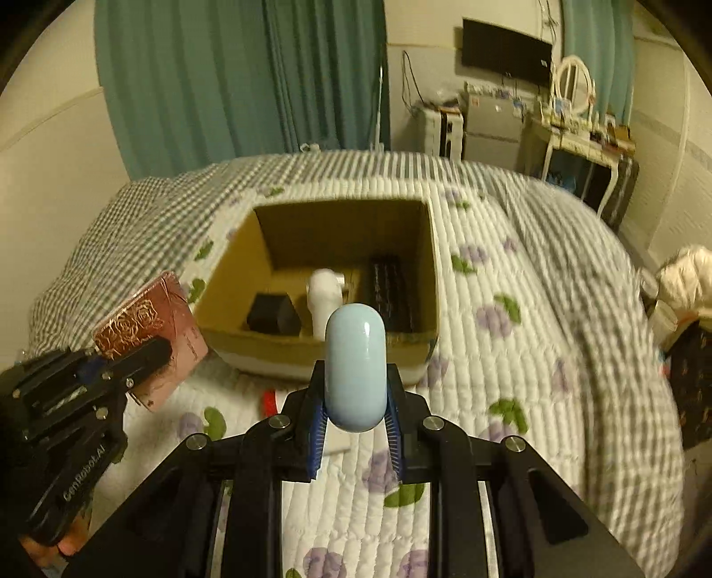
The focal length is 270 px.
From the viewpoint of this photo, the surface at (406,136) is seventy-five inches away.
The distance from the cardboard box located at (232,276) to the surface at (268,196) is twelve inches.
In terms of distance to the camera, between the surface at (179,245) and the cardboard box located at (232,276) the larger belongs to the surface at (179,245).
As for the surface at (268,196) and the small black block located at (273,315), the farther away is the surface at (268,196).
The surface at (368,496) has a depth from the camera of eight inches.
